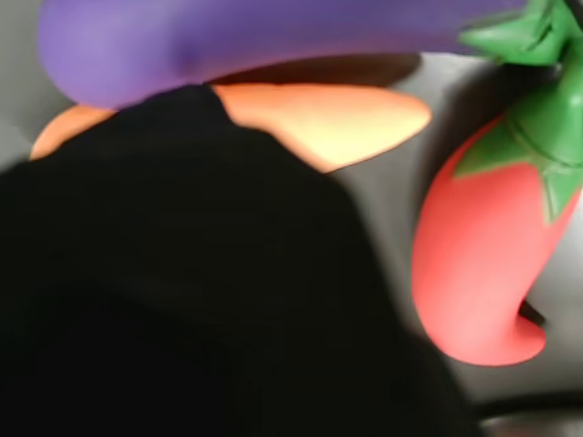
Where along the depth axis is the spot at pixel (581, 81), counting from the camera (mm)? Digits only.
110
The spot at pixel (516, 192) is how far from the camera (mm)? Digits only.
130
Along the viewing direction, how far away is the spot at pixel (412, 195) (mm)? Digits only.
180
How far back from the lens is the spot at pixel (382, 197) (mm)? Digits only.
183
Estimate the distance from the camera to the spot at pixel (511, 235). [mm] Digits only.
138
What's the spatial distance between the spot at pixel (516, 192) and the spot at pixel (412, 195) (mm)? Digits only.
53
